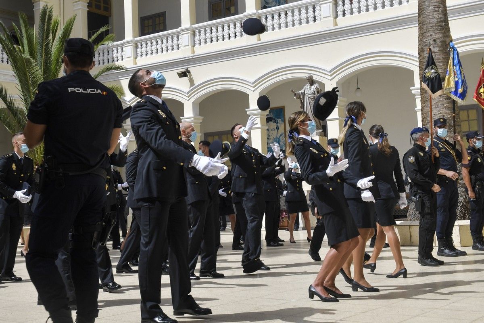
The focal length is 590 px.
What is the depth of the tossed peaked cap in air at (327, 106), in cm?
592.6
